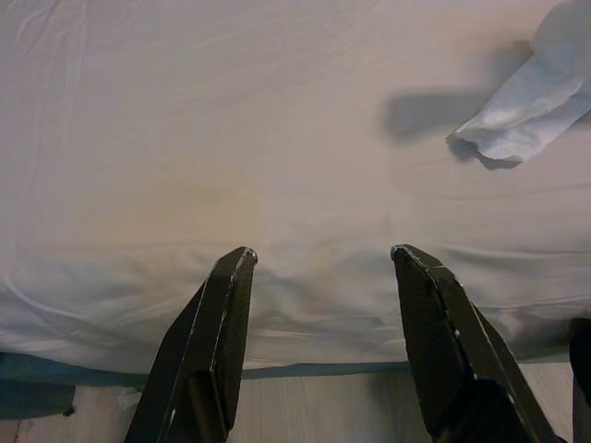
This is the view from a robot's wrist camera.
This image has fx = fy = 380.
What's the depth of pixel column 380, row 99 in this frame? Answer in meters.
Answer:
0.25
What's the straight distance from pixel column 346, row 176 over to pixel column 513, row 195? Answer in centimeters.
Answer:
9
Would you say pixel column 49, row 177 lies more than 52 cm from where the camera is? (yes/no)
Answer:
No
